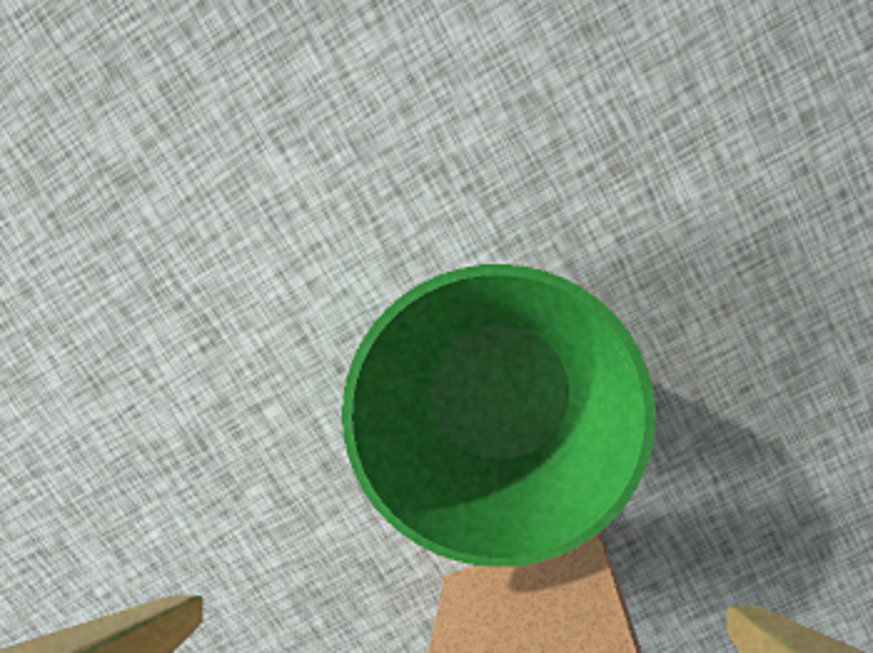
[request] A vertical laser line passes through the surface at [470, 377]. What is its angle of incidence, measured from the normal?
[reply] 0 deg.
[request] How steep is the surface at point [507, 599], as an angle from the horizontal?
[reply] 90 deg.
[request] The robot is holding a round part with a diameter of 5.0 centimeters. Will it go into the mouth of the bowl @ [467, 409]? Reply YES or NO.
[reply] YES.
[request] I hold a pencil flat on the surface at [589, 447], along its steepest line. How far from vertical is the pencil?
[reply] 25 deg.
